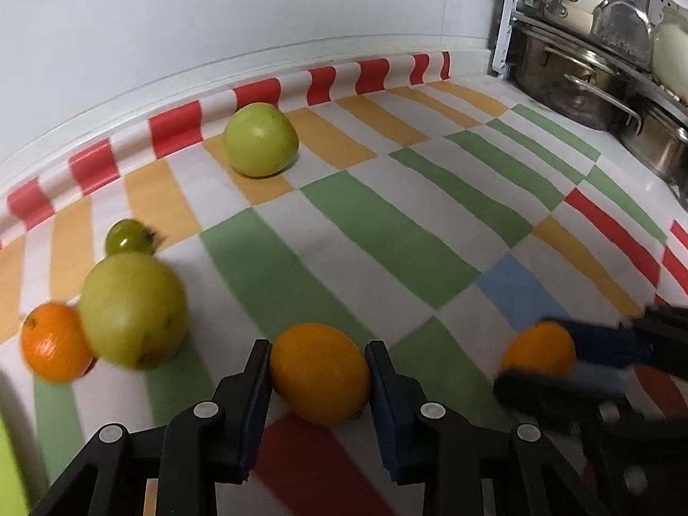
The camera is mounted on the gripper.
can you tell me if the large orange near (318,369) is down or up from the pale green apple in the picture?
down
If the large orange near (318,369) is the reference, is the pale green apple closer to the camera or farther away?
farther
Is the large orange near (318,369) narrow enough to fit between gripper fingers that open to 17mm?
no
